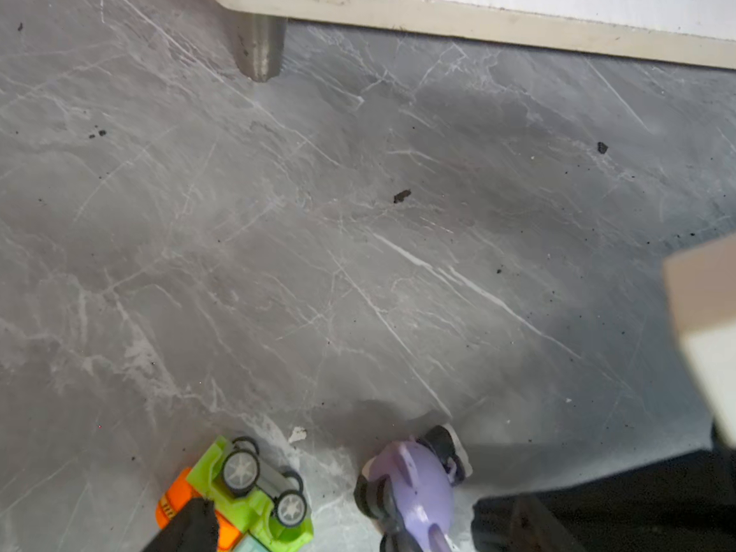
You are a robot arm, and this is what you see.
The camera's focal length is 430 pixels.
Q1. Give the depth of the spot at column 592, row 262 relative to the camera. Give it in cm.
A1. About 23.8 centimeters

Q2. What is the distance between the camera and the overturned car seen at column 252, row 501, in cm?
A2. About 14.7 centimeters

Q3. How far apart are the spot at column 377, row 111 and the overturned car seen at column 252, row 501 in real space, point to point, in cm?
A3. About 17.4 centimeters

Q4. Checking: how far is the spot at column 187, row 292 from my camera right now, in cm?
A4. About 17.9 centimeters

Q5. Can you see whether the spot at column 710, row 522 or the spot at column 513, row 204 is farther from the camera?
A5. The spot at column 513, row 204

